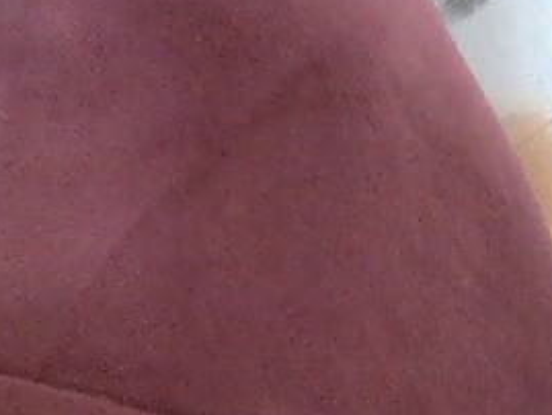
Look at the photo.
(1) How far into the scene is the point at 218,327, counting from the camera?
(1) 117 mm
(2) 60 mm
Solution: (1) 117 mm
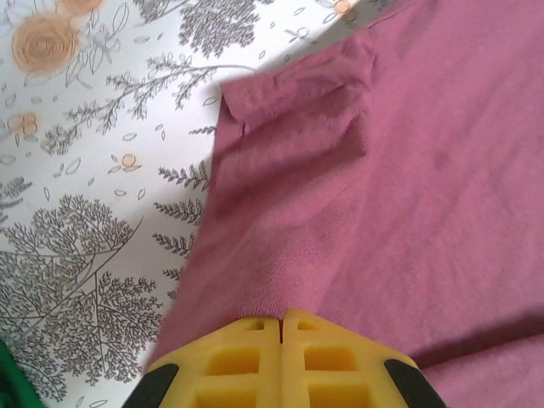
(2) How far into the scene is the point at 71,216, counting from the camera?
(1) 297 mm
(2) 186 mm
Solution: (2) 186 mm
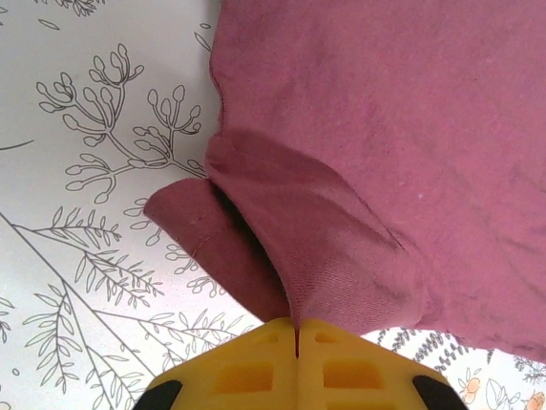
(3) How far into the scene is the point at 275,120, counting from the camera?
(1) 717 mm
(2) 151 mm
(3) 1562 mm
(4) 329 mm
Solution: (2) 151 mm
